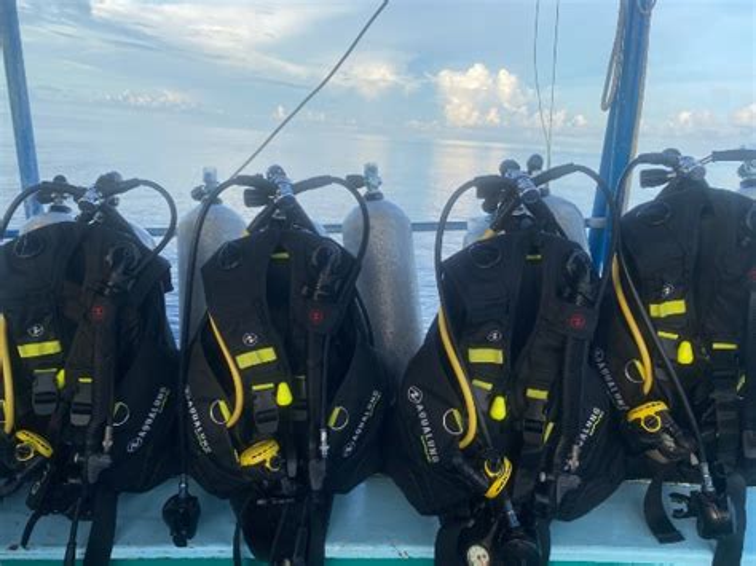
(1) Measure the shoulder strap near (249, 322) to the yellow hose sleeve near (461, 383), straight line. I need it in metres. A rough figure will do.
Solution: 0.5 meters
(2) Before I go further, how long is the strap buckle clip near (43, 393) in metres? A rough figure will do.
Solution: 0.1 meters
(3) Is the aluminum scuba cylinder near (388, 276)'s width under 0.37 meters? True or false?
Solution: True
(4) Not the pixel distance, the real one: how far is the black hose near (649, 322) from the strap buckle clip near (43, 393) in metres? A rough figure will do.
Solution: 1.3 meters
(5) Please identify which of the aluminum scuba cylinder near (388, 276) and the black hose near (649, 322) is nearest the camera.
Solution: The black hose
